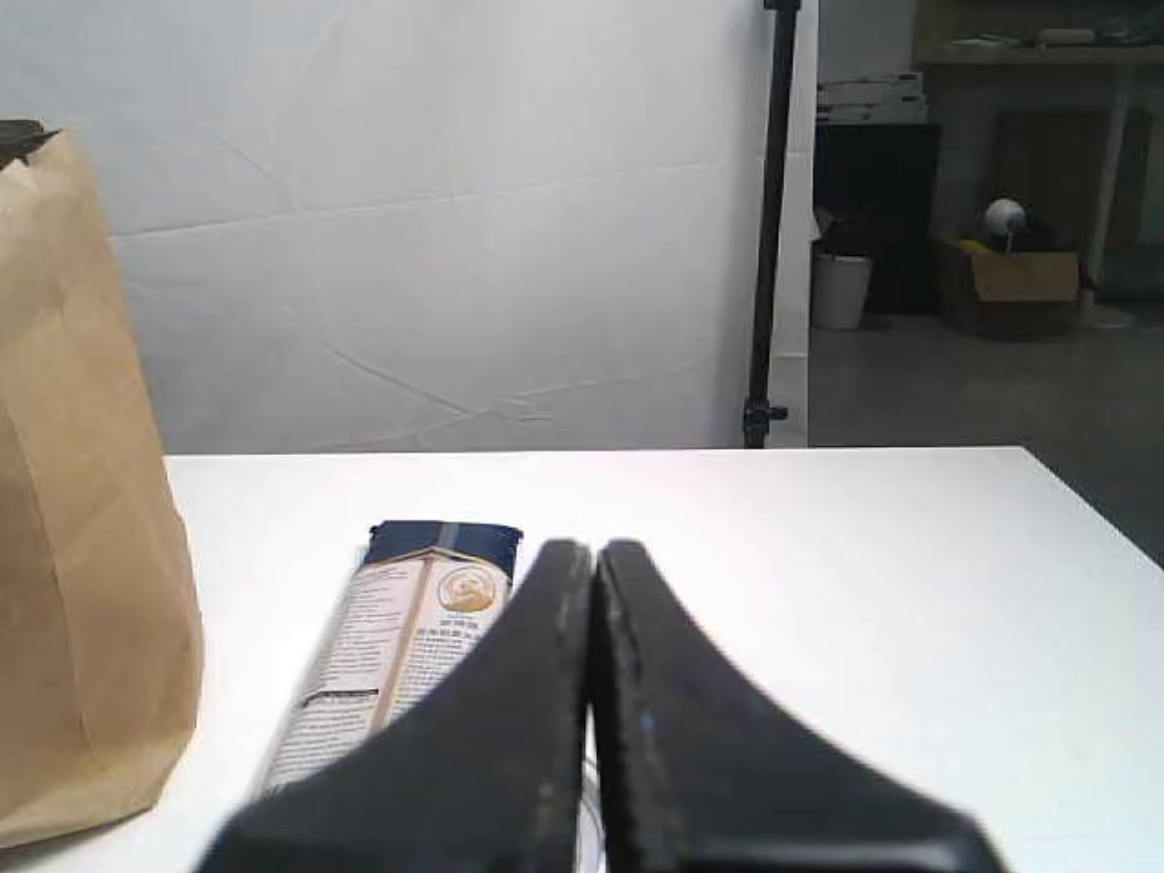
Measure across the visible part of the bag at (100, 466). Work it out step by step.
True size ≈ 26.4 cm
Opposite edges: (100, 208), (100, 826)
Size in the image = 826 - 208 = 618 px
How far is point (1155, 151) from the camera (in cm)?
310.9
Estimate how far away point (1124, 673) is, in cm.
49.2
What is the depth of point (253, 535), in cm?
63.1
